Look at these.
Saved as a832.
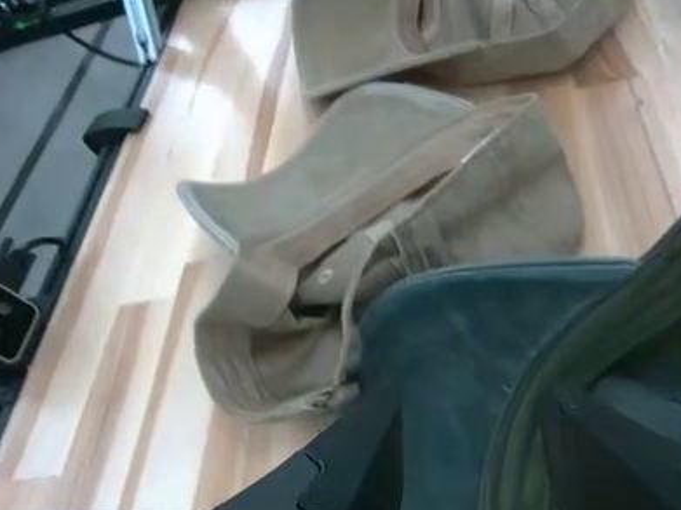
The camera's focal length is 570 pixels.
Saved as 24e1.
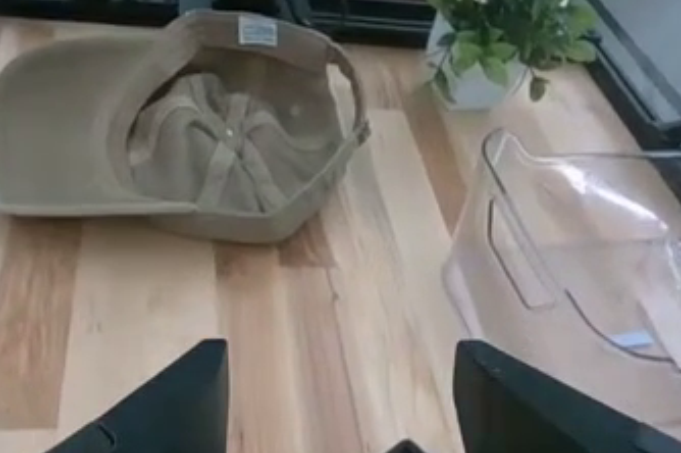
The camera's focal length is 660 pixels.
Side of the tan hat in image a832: right.
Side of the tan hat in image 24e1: left.
